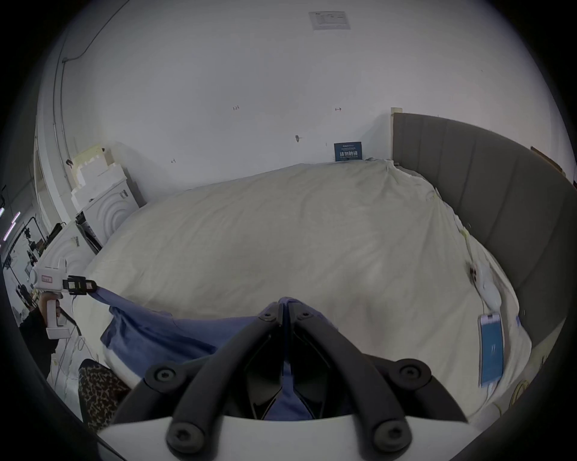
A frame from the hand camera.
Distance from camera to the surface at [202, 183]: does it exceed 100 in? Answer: No.
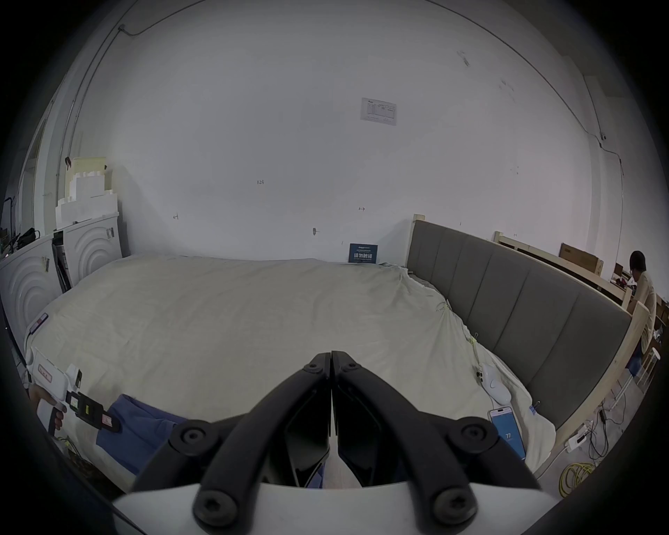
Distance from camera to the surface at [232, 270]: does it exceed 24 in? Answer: Yes.
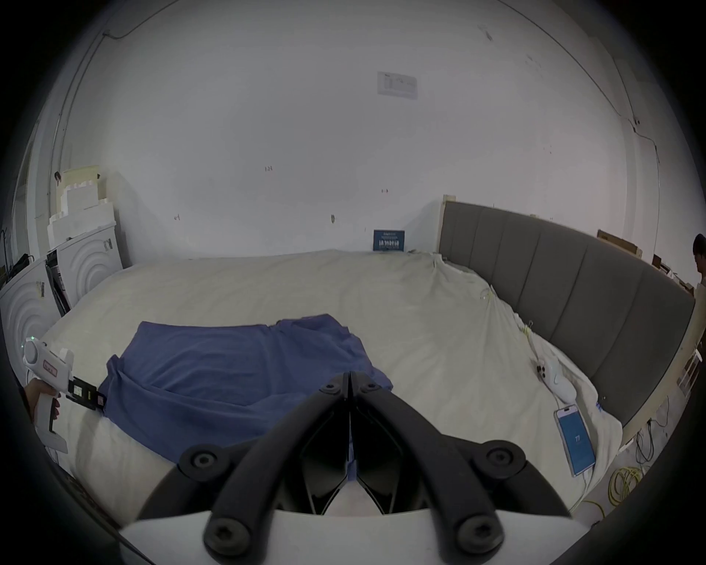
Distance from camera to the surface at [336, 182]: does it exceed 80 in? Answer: No.
